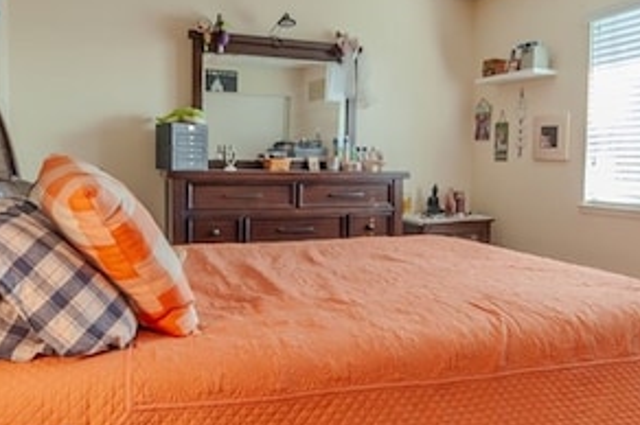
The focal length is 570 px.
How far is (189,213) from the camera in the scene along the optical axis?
3415 mm

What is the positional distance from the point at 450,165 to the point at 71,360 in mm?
3829

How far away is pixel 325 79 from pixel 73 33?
167 cm

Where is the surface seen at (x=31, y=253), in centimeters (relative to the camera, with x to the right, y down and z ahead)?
(-55, 7, 111)

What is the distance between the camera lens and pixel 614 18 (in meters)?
3.29

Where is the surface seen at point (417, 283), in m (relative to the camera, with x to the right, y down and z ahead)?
(0.30, 0.21, 1.77)

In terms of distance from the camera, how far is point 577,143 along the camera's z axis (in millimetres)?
3600

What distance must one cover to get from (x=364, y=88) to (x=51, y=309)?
341 cm

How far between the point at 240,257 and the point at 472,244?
3.43ft

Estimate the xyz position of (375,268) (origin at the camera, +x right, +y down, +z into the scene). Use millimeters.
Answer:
(202, 191, 2040)

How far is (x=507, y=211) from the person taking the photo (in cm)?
423

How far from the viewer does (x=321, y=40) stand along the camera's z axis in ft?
13.3

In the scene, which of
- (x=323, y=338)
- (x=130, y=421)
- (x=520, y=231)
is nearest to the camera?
(x=130, y=421)

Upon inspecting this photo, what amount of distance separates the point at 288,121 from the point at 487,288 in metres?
2.64

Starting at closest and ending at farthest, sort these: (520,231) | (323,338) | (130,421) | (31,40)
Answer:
(130,421) → (323,338) → (31,40) → (520,231)

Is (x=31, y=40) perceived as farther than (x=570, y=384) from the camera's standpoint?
Yes

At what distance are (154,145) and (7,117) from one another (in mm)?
853

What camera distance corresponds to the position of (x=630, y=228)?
3.26 m

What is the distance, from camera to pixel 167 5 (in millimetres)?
3650

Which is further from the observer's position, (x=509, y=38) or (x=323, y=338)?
(x=509, y=38)

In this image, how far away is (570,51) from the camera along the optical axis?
3.62m

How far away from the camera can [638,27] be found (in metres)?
3.15

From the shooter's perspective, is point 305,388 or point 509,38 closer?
point 305,388
